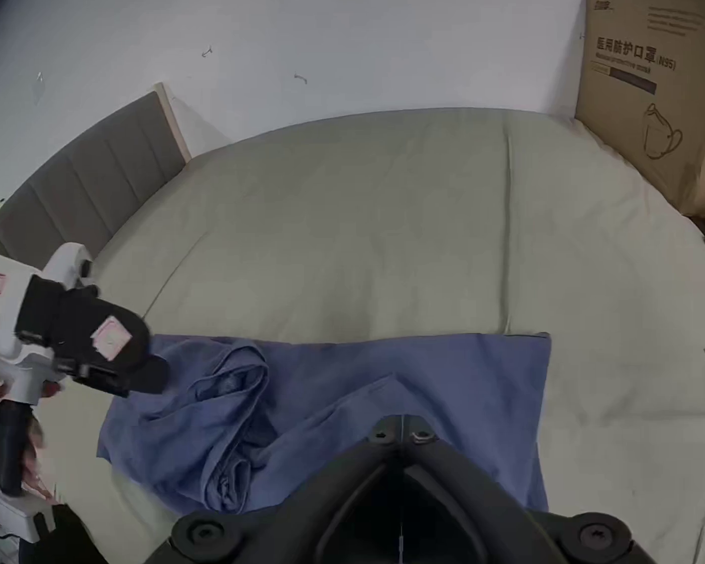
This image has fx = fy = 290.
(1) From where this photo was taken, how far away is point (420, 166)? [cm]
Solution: 47.6 centimetres.
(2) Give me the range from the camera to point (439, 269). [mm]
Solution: 294 millimetres.
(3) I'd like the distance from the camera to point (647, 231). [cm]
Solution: 26.1 centimetres.
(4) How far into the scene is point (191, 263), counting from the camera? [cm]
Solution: 42.6 centimetres.
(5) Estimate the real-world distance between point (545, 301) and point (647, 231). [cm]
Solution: 26.7 centimetres.
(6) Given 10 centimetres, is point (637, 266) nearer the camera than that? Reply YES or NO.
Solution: NO.
